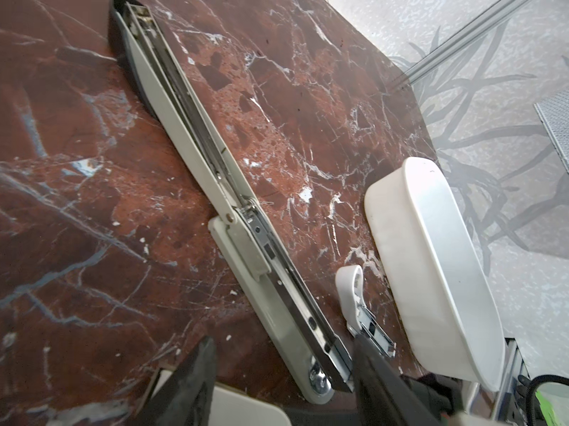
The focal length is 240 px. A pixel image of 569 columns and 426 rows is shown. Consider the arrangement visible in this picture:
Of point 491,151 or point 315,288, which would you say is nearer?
point 315,288

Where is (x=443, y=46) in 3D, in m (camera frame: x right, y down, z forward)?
(0.448, -0.439, 0.674)

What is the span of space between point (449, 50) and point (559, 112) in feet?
1.078

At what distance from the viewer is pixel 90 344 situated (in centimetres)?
11.1

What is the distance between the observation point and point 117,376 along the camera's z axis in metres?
0.114

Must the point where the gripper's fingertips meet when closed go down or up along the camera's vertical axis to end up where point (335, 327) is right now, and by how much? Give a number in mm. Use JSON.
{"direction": "down", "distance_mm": 47}

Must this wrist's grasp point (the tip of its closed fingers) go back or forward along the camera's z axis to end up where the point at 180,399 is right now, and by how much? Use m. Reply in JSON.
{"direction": "back", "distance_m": 0.029}

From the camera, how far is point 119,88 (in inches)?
6.10

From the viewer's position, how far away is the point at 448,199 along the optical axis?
0.359 metres

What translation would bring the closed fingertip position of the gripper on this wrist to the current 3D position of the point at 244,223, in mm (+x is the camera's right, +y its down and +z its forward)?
(-24, -44, 58)

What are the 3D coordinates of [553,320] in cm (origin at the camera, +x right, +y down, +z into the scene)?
(61.9, 23.1, 55.3)

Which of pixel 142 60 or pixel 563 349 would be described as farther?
pixel 563 349

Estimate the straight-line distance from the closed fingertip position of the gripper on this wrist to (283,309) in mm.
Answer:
77

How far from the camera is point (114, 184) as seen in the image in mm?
137

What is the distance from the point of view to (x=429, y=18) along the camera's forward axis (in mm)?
593

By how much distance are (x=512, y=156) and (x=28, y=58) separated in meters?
0.849

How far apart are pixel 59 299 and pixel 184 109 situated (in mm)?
115

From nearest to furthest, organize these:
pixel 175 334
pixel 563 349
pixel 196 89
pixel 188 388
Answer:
pixel 188 388, pixel 175 334, pixel 196 89, pixel 563 349

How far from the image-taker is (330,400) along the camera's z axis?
0.189 m

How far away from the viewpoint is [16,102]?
0.119m

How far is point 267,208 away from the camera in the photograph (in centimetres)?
20.6

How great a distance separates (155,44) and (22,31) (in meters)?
0.066

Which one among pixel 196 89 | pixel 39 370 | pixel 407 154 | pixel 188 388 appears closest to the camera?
pixel 188 388

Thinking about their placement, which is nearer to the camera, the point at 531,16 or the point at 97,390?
the point at 97,390

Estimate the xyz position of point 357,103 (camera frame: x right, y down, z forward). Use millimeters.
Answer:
(124, -173, 403)

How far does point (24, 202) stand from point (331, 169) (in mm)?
255

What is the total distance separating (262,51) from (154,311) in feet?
0.867
